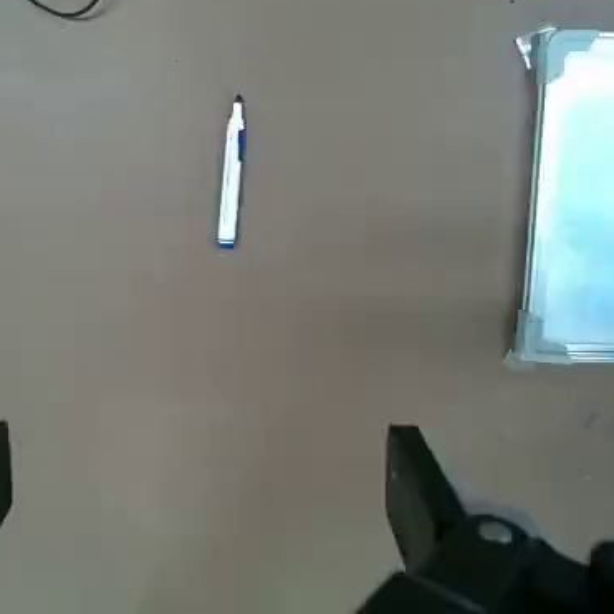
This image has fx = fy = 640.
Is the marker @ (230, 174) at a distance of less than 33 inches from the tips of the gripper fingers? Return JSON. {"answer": true}
